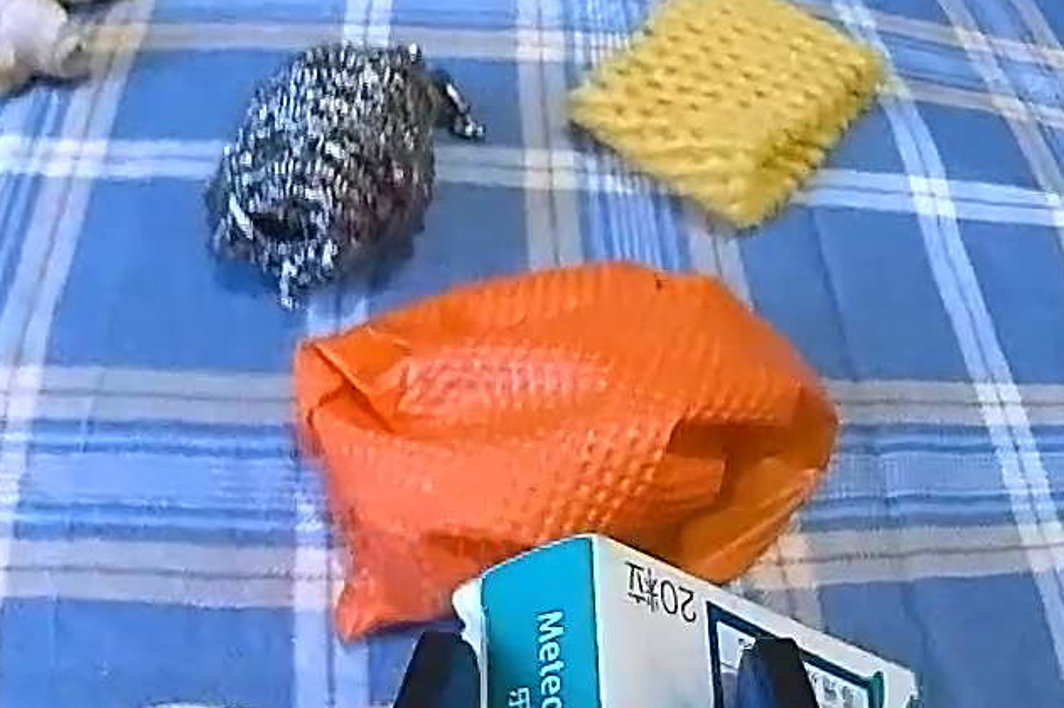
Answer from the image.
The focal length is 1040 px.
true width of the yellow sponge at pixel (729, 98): 5.9 cm
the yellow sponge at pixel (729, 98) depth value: 25.5 cm
